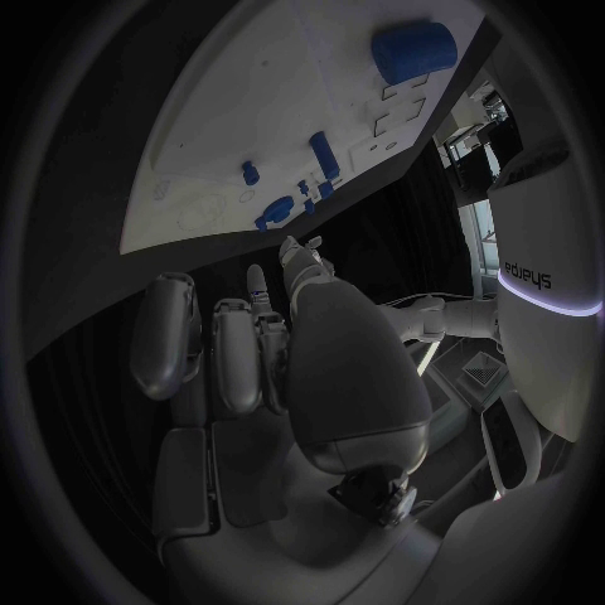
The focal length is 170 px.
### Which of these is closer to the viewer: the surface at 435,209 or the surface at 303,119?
The surface at 303,119 is nearer the lens.

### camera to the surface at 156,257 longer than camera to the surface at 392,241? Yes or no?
No.

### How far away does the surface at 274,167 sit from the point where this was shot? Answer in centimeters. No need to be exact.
Looks like 15 centimeters.

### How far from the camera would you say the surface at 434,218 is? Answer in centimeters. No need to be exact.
108 centimeters.

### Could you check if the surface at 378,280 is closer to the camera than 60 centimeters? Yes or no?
No.

